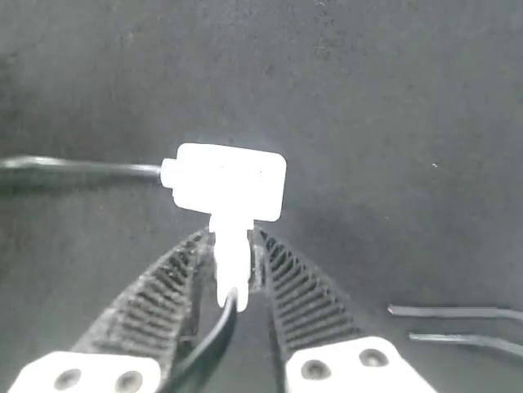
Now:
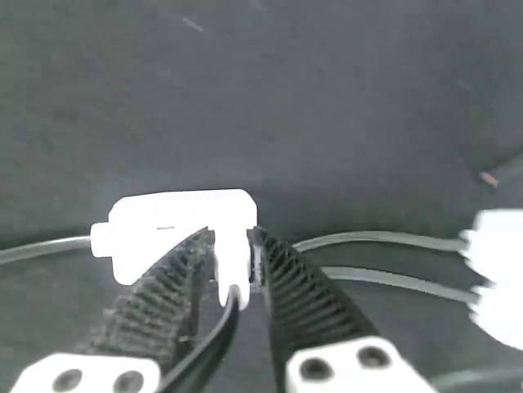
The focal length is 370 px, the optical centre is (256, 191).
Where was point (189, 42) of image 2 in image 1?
[432, 177]
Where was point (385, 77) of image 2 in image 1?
out of view
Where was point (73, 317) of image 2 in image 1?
hidden
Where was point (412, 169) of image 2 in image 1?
out of view
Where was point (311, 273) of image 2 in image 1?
on the gripper
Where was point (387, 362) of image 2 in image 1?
on the gripper
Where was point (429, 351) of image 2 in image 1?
out of view
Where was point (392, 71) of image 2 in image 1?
out of view
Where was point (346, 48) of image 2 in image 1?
out of view
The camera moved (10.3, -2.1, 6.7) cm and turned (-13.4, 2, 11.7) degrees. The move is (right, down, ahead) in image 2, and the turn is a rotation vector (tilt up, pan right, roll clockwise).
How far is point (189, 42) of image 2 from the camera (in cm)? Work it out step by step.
In image 1: (432, 177)
Lens distortion: small
Corrected for the turn = (432, 177) rotated by (13.4, -2, -11.7) degrees = (409, 53)
Shift in x = 409 - 189 = 220 px
Pixels from centre = 409 - 256 = 153 px
Depth = (focal length * move right - pixels from centre * move ahead) / shift = (370 * 10.3 - 153 * 6.7) / 220 = (3811 - 1025.1) / 220 = 2785.9 / 220 = 12.7 cm
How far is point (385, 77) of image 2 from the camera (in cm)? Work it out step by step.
In image 1: out of view, so can't triangulate
Estimated depth: about 14.3 cm
